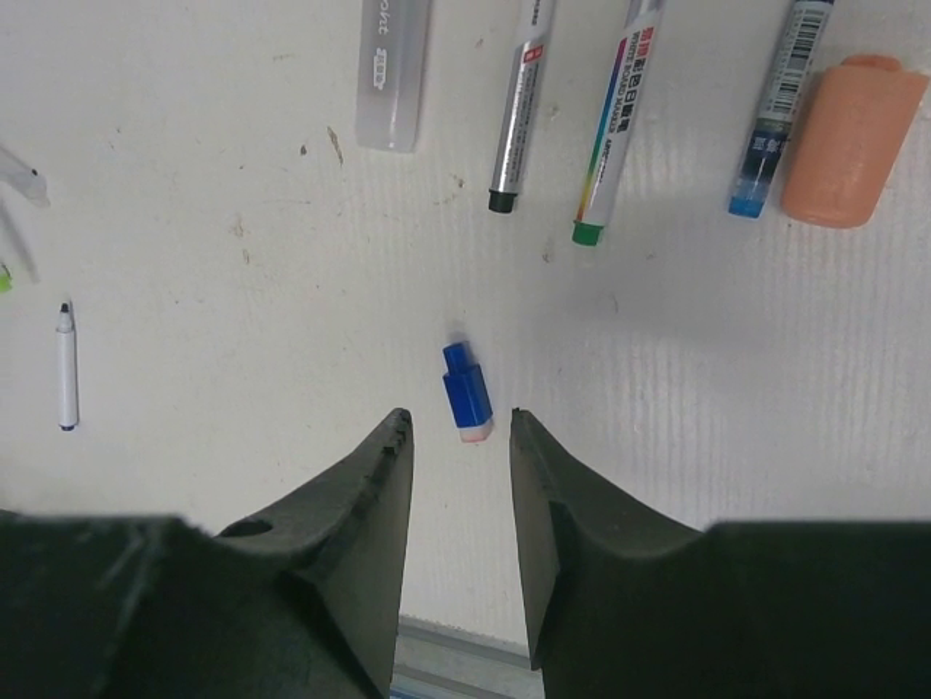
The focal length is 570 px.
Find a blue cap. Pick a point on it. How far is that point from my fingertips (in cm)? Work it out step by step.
Where the fingertips would meet: pixel (462, 420), depth ~ 14.9 cm
Blue cap: pixel (466, 386), depth ~ 22.5 cm
Forward = object depth - fingertip depth = 22.5 - 14.9 = 7.6 cm
Right of the fingertips ~ 0.1 cm
Down from the fingertips ~ -0.4 cm
Distance = sqrt(forward**2 + right**2 + down**2) = sqrt(7.6**2 + 0.1**2 + (-0.4)**2) = 7.6 cm
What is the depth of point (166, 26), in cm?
24.3
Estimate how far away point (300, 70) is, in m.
0.22
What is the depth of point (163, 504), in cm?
35.2
